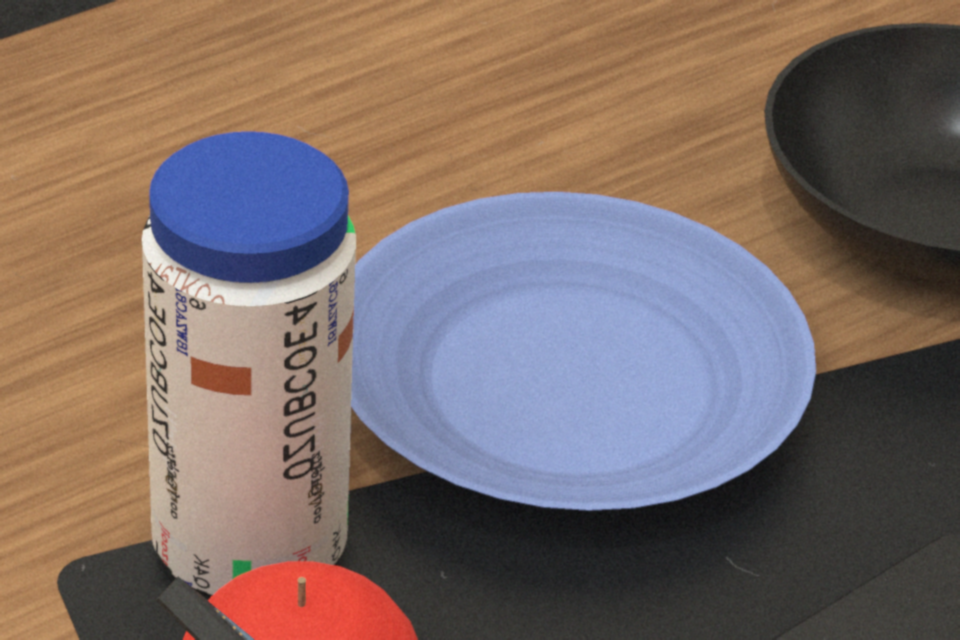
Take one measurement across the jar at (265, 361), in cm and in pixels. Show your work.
Actual size ≈ 6.4 cm
Edges: (146, 365), (351, 359)
Size in pixels = √((351 − 146)² + (365 − 359)²) = 205 px
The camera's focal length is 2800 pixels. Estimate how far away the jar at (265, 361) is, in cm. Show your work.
Depth = focal length × actual size ÷ size in pixels = 2800 × 6.4 ÷ 205 = 87.4 cm
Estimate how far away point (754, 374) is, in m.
1.010
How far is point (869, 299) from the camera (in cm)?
106.7
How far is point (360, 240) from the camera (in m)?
1.079
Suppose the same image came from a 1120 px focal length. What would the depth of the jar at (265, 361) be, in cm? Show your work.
Depth = focal length × actual size ÷ size in pixels = 1120 × 6.4 ÷ 205 = 35.0 cm
